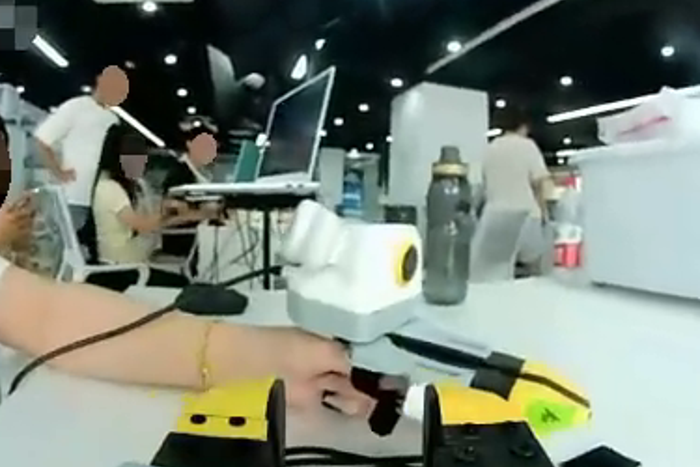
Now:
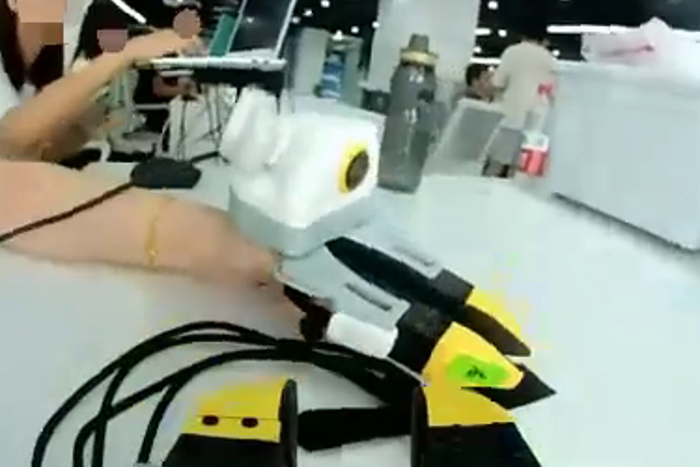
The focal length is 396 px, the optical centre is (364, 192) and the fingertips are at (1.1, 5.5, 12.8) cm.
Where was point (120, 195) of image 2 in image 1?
[165, 316]
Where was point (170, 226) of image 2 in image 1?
[221, 345]
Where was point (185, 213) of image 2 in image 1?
[236, 333]
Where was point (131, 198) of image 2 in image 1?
[177, 320]
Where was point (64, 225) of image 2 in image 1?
[110, 344]
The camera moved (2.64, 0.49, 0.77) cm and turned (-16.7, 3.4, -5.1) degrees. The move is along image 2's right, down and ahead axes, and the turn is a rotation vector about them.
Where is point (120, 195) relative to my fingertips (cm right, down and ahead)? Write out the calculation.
In image 1: (165, 316)
Lens distortion: too large to triangulate
Depth: about 25.3 cm
Right of the camera: about -18.1 cm
Down from the camera: about 0.2 cm
From the fingertips = (right, down, depth) - fingertips = (-18.1, 0.2, 25.3) - (1.1, 5.5, 12.8) = (-19.2, -5.3, 12.5) cm
Would closing now pinch that exact spot? no
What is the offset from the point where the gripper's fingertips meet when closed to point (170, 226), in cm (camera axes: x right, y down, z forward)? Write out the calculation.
In image 1: (221, 345)
Lens distortion: too large to triangulate
Depth: about 25.2 cm
Right of the camera: about -13.5 cm
Down from the camera: about 2.4 cm
From the fingertips = (right, down, depth) - fingertips = (-13.5, 2.4, 25.2) - (1.1, 5.5, 12.8) = (-14.6, -3.1, 12.4) cm
Would closing now pinch that exact spot? no
